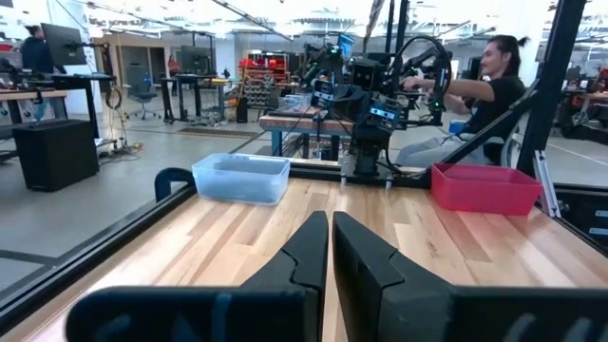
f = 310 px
<question>Which would the camera see as farther away: the surface at (168, 227) or the surface at (79, 127)?</question>
<answer>The surface at (79, 127) is the farther one.</answer>
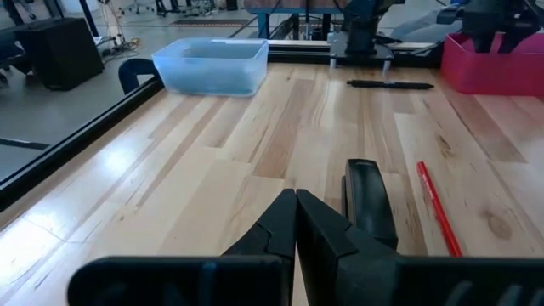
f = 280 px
<question>Which would the camera see as farther away: the surface at (19, 70) or the surface at (200, 92)?</question>
<answer>The surface at (19, 70) is the farther one.</answer>
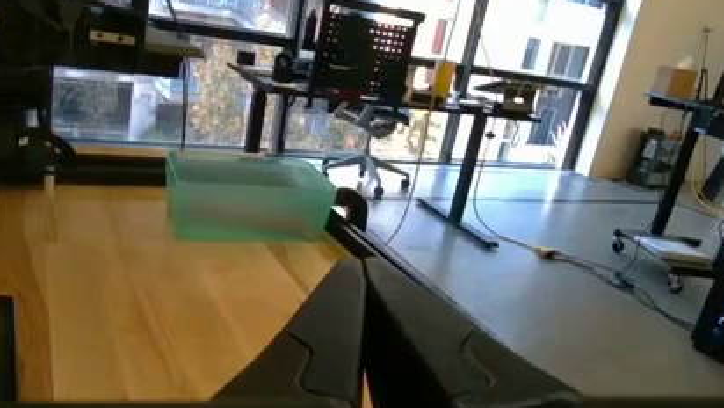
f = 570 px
<question>Which would the camera see as farther away: the surface at (491, 275) or the surface at (521, 350)?</question>
<answer>The surface at (491, 275) is the farther one.</answer>
